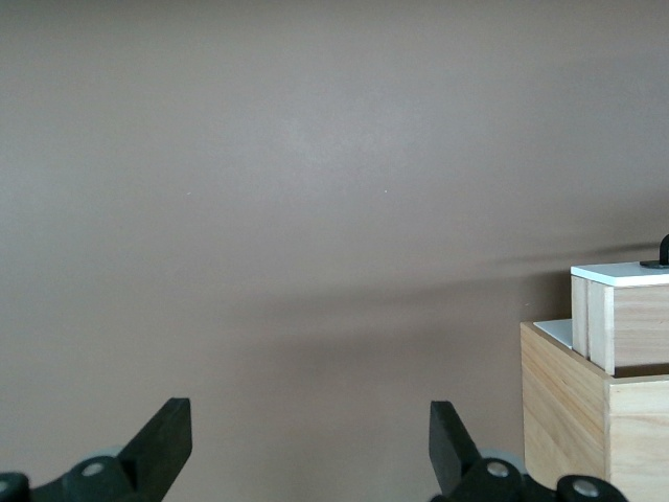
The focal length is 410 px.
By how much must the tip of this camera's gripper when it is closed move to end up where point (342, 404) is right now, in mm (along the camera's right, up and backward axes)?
(17, -160, -440)

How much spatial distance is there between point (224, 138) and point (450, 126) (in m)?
0.308

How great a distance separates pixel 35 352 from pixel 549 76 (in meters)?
0.838

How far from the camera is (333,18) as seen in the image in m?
0.531

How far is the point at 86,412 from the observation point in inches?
24.40

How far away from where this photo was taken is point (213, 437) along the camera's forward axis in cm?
61.9

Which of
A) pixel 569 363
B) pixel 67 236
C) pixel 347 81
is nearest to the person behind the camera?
pixel 569 363

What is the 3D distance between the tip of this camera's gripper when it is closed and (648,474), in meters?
0.415

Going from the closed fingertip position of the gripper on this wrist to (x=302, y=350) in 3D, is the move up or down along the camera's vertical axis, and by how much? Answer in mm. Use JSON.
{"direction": "down", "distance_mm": 78}

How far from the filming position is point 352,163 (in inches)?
21.88

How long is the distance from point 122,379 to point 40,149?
1.159 ft

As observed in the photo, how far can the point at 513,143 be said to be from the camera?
0.546 meters

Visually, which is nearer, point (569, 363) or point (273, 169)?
point (569, 363)

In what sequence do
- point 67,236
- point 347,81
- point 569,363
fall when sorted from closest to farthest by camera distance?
point 569,363 < point 347,81 < point 67,236

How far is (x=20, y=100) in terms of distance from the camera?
1.833 ft

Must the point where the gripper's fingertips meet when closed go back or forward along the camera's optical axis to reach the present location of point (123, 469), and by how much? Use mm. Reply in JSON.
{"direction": "back", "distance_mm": 53}

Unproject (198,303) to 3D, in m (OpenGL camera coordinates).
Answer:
(-0.204, -0.070, -0.590)

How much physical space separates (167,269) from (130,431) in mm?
265

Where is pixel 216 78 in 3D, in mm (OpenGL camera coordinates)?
(-164, 239, -546)

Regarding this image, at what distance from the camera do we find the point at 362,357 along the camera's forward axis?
0.593 m

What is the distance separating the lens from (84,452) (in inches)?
24.71

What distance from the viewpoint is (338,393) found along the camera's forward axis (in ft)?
1.976

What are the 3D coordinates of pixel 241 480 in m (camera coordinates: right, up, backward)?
(-0.149, -0.351, -0.627)

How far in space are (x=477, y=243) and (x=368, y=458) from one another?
1.188 feet

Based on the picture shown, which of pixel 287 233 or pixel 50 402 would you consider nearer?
pixel 287 233

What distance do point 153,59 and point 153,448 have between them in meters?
0.569

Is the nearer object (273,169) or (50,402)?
(273,169)
